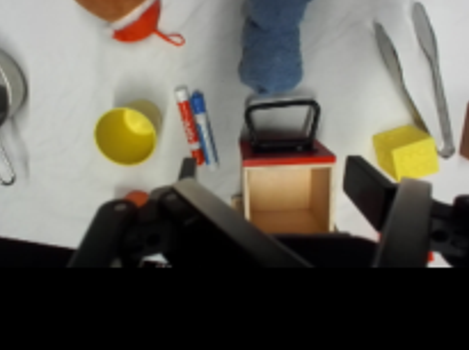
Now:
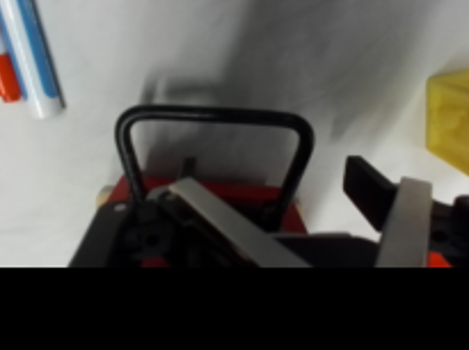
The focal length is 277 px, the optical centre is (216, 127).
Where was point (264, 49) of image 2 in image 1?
[298, 133]
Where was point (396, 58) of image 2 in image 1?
[355, 130]
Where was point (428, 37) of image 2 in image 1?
[367, 121]
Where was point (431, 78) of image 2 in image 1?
[373, 135]
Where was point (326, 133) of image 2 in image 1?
hidden
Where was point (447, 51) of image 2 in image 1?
[376, 125]
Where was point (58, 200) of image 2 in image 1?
hidden
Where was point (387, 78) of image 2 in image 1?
[353, 138]
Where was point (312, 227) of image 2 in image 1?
[330, 207]
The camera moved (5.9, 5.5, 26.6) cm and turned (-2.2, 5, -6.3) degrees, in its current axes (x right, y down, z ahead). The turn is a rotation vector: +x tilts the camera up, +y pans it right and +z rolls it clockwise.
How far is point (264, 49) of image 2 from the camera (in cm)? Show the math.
Same point in image 1: (298, 133)
Lens distortion: small
Without the rotation = (298, 133) rotated by (2.2, -5, 6.3) degrees = (272, 130)
Disparity in y = 130 - 49 = 81 px
Pixels from centre = 130 - 127 = 3 px
Depth = (focal length * move down - pixels from centre * move ahead) / disparity = (277 * 5.5 - 3 * 26.6) / 81 = (1523.5 - 79.8) / 81 = 1443.7 / 81 = 17.8 cm
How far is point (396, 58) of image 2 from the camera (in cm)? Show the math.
Same point in image 1: (355, 130)
Lens distortion: small
Without the rotation = (355, 130) rotated by (2.2, -5, 6.3) degrees = (325, 133)
Disparity in y = 133 - 58 = 75 px
Pixels from centre = 133 - 127 = 6 px
Depth = (focal length * move down - pixels from centre * move ahead) / disparity = (277 * 5.5 - 6 * 26.6) / 75 = (1523.5 - 159.6) / 75 = 1363.9 / 75 = 18.2 cm
